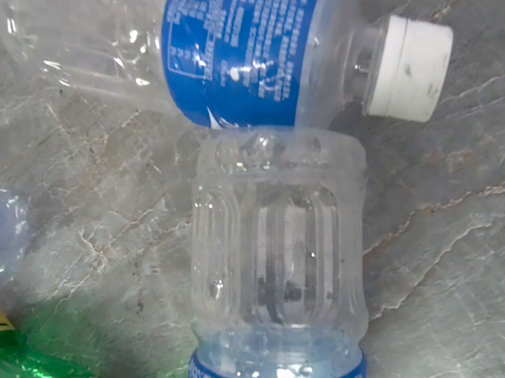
Scanning the photo from right to left, which object comes up first: the blue-labelled bottle located at (x=217, y=25) or the white cap located at (x=418, y=42)?
(1) the white cap
(2) the blue-labelled bottle
1
Which side of the white cap located at (x=418, y=42) would I tap, right or left as seen in the image, to move it closer to the blue-labelled bottle located at (x=217, y=25)?
(1) left
(2) right
2
